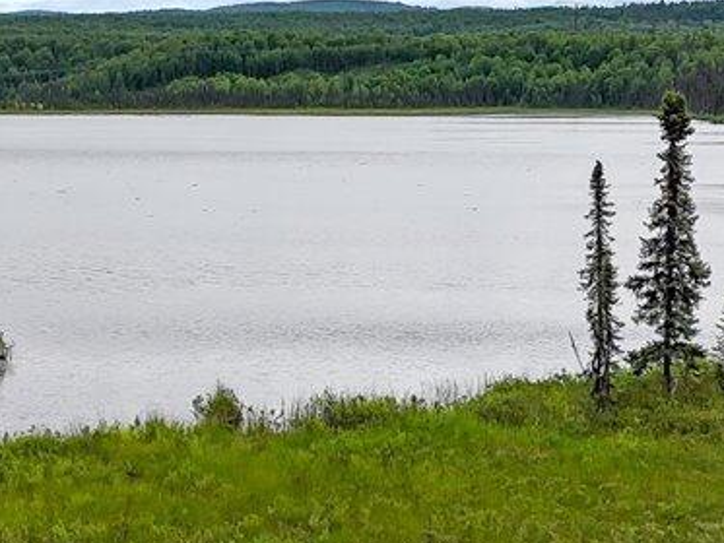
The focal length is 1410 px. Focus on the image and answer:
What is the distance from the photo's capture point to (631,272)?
65476 millimetres

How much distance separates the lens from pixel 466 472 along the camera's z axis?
28040 millimetres

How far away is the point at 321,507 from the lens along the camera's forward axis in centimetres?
2541

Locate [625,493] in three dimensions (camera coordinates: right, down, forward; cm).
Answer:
(486, 409, 2642)

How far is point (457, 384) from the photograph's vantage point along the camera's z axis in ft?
127

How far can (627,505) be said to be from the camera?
25588mm

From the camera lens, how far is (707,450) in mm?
29719

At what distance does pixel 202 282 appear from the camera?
58092mm

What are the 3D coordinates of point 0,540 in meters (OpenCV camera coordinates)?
(-5.94, 4.41, 23.26)

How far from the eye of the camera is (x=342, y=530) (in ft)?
79.1

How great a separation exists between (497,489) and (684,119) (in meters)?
12.1

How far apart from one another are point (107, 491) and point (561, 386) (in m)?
13.8

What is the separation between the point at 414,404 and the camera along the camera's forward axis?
1345 inches

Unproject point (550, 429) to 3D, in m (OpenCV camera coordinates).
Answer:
(4.15, 3.48, 31.52)

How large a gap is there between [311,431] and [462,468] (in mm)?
4235
